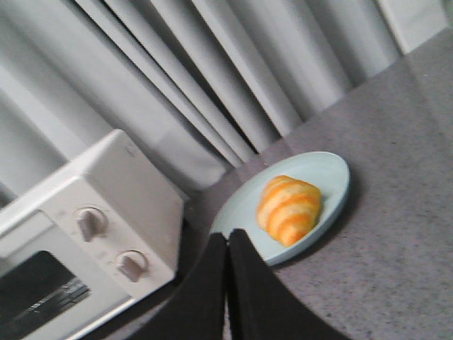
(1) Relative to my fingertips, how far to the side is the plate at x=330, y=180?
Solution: right 0.134 m
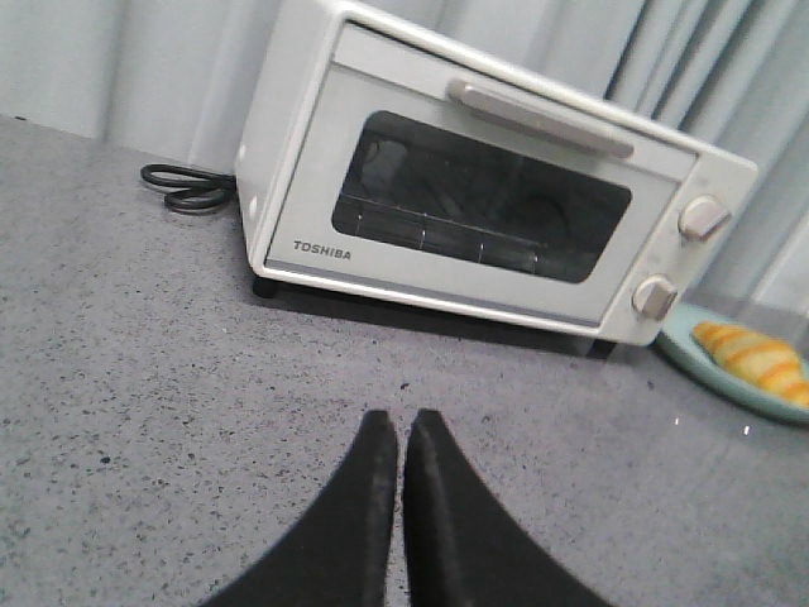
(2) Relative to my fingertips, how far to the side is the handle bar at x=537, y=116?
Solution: right 0.087 m
